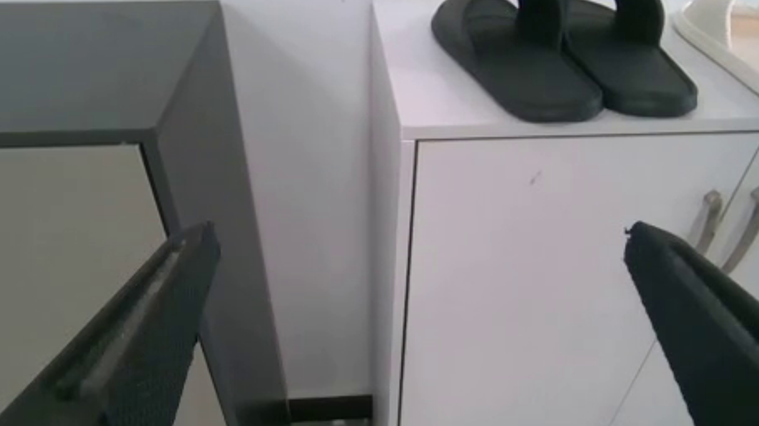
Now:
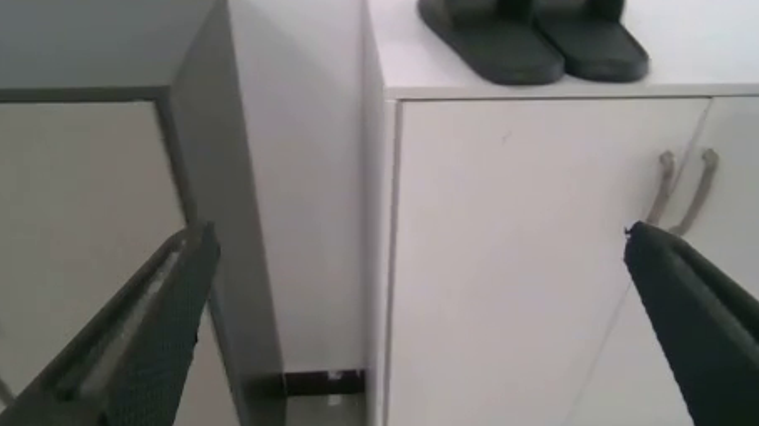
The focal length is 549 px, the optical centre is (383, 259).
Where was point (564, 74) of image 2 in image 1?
[602, 109]
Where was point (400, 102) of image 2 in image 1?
[416, 143]
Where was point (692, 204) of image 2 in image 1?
[740, 244]
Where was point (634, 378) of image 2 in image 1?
[663, 418]
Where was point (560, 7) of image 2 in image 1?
[589, 25]
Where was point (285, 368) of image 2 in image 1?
[288, 394]
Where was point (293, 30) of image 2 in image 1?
[295, 48]
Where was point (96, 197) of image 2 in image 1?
[77, 248]
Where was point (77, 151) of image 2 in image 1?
[54, 199]
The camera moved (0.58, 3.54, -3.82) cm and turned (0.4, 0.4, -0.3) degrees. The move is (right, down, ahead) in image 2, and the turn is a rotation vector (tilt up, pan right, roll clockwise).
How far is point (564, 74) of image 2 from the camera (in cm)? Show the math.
Same point in image 1: (602, 109)
Lens distortion: small
Without the rotation = (602, 109) rotated by (-0.4, -0.4, 0.3) degrees = (598, 115)
Disparity in y = 115 - 74 = 41 px
Pixels from centre = 115 - 259 = -144 px
Depth = (focal length × move down - pixels from centre × move ahead) / disparity = (549 × 3.54 - (-144) × (-3.82)) / 41 = (1943.46 - 550.08) / 41 = 1393.38 / 41 = 34.0 cm
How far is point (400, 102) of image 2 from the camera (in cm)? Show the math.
Same point in image 1: (416, 143)
Lens distortion: small
Without the rotation = (416, 143) rotated by (-0.4, -0.4, 0.3) degrees = (413, 147)
Disparity in y = 147 - 102 = 45 px
Pixels from centre = 147 - 259 = -112 px
Depth = (focal length × move down - pixels from centre × move ahead) / disparity = (549 × 3.54 - (-112) × (-3.82)) / 45 = (1943.46 - 427.84) / 45 = 1515.62 / 45 = 33.7 cm
